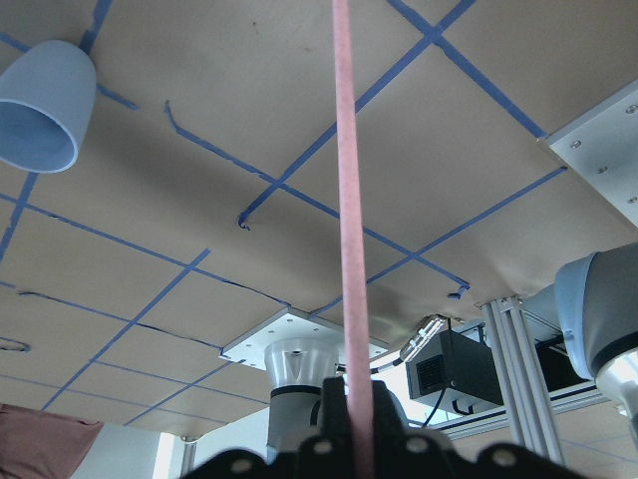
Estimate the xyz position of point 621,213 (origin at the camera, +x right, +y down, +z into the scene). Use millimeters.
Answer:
(385, -30, 596)

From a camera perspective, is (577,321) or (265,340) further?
(265,340)

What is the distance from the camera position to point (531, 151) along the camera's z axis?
52.4 centimetres

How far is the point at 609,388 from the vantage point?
1.317ft

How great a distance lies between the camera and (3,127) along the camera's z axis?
396mm

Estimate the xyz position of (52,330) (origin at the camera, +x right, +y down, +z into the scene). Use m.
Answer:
(-0.529, 0.183, 0.892)

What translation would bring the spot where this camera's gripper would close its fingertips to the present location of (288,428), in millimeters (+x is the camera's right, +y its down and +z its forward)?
(-74, 272, 637)

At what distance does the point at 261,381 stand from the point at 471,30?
3.077 feet

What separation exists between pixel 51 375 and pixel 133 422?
0.402 metres

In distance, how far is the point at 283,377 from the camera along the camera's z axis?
2.828 ft

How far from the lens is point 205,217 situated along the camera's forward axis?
0.616m

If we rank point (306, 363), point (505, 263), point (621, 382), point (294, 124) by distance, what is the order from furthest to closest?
point (306, 363) > point (505, 263) > point (294, 124) > point (621, 382)

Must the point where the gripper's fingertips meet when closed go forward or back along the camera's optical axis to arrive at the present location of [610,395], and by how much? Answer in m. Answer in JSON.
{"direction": "forward", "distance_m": 0.244}

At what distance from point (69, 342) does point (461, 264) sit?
0.784 m

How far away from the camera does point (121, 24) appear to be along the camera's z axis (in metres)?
0.403

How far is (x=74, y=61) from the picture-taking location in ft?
1.333

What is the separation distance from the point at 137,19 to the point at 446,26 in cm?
27.0

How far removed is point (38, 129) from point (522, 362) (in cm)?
70.6

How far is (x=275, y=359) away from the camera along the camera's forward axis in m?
0.888

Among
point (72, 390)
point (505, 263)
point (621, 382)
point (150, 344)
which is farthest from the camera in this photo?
point (72, 390)

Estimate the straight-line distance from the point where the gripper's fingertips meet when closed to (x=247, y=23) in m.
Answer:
0.355

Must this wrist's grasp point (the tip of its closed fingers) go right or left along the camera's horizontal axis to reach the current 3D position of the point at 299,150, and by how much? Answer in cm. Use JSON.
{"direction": "left", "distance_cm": 3.9}

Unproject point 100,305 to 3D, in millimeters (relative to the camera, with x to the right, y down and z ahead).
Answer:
(-396, 122, 811)

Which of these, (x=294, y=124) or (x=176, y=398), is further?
(x=176, y=398)

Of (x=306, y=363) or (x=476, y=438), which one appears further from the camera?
(x=476, y=438)

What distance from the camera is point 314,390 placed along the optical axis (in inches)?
33.11

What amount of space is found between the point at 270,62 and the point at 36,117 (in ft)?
0.729
